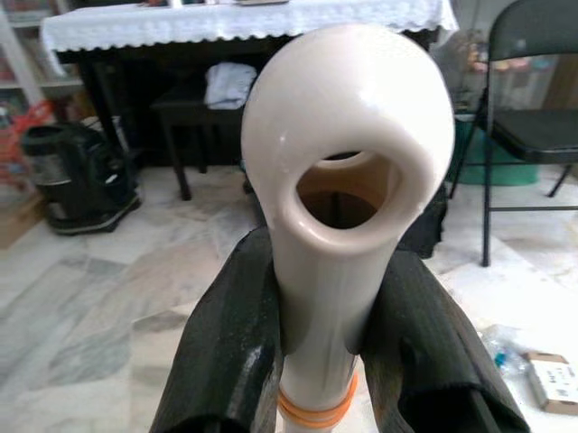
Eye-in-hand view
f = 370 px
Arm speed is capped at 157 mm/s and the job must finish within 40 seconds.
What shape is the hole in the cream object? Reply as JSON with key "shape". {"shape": "oval"}
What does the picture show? A cream handle with a hole in its end stands between two dark gripper fingers, in a room with a marble-like floor, a cloth-covered table and a black chair.
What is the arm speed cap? 157 mm/s
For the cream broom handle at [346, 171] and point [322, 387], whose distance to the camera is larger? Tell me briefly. The more distant is point [322, 387].
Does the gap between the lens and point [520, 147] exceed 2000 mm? No.
